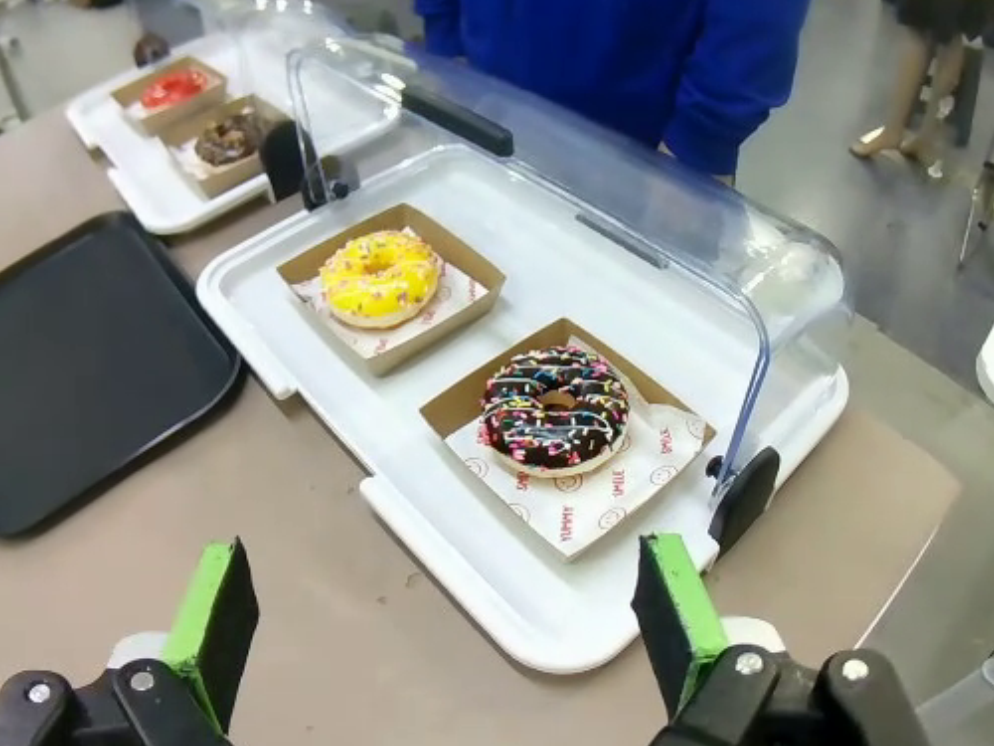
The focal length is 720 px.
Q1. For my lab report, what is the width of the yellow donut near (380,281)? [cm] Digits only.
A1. 9.4

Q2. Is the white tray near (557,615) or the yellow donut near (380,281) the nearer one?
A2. white tray

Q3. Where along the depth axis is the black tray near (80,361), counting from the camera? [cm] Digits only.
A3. 55.0

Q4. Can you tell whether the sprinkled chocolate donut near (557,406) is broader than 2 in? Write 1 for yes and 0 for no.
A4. 1

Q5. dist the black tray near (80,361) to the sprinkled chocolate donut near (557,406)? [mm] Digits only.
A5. 410

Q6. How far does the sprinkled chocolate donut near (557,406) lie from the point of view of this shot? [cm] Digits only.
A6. 44.1

